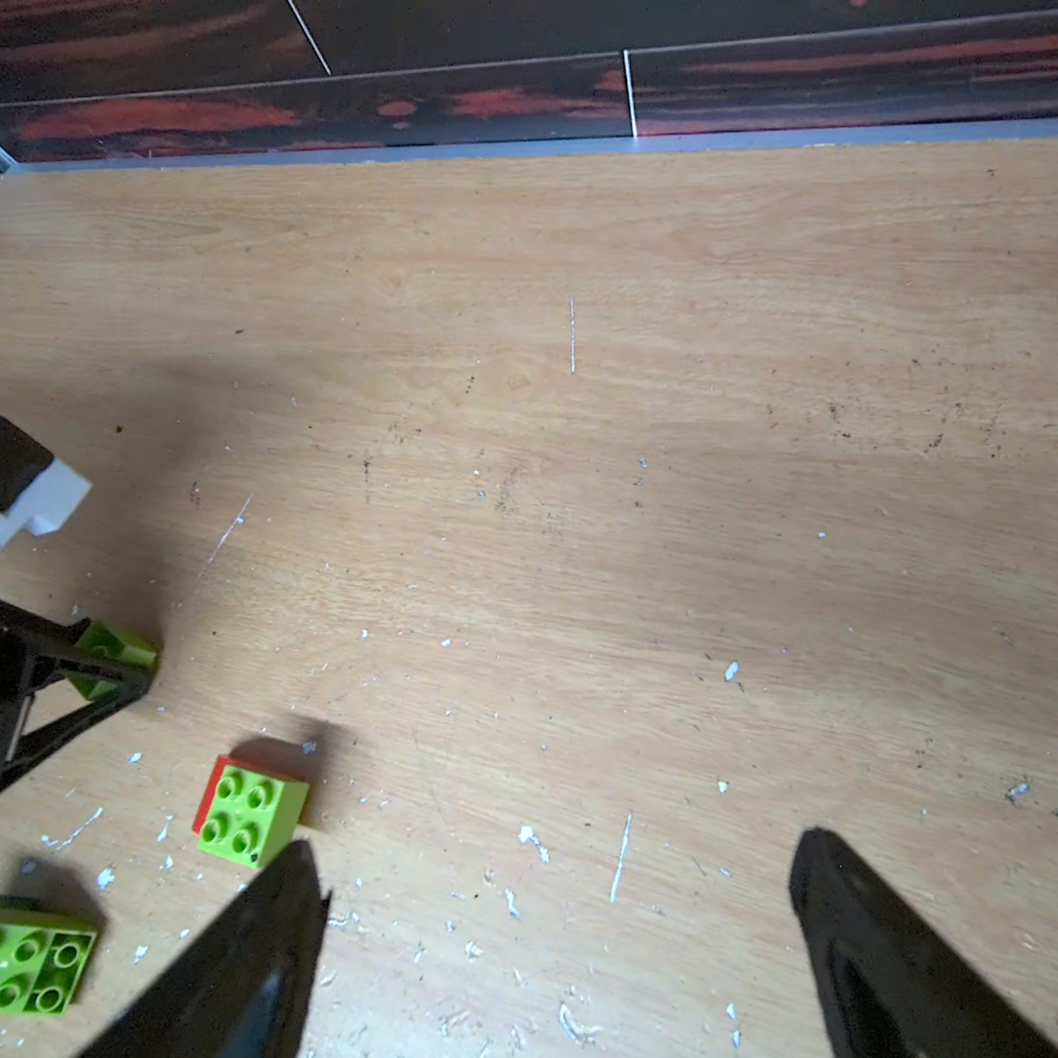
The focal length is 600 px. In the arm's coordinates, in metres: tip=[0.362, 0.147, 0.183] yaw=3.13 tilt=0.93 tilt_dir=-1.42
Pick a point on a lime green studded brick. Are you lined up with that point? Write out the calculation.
Lime green studded brick: pixel (23, 952)
Spot straight below the gripper: (640, 849)
Gap right in the image ~ -0.278 m
Gap up in the image ~ -0.042 m
Image right, in the arm's axes = (cos(yaw), sin(yaw)) = (cos(3.13), sin(3.13)) = (-1.000, 0.012)
Image up, in the arm's axes = (-sin(yaw), cos(yaw)) = (-0.012, -1.000)
Move = gap right * image right + gap up * image up = -0.278 * (-1.000, 0.012) + (-0.042) * (-0.012, -1.000) = (0.279, 0.039) m
Goal = tip + move = (0.362, 0.147) + (0.279, 0.039) = (0.641, 0.186) m
Distance to move = sqrt(0.279**2 + 0.039**2) = 0.282 m
Lined up (within 0.02 m)? 0.282 >= 0.02, so no
